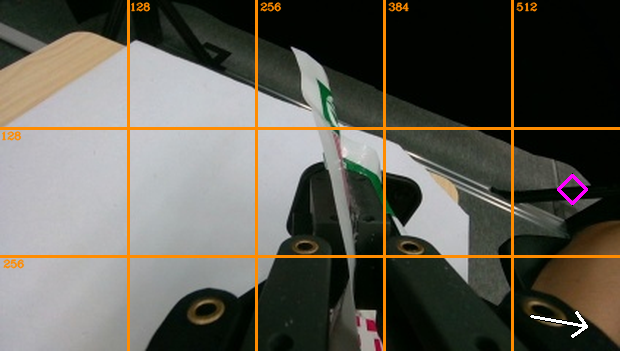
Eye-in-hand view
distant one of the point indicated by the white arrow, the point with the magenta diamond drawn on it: The point with the magenta diamond drawn on it
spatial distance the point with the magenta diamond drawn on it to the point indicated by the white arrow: 157 cm
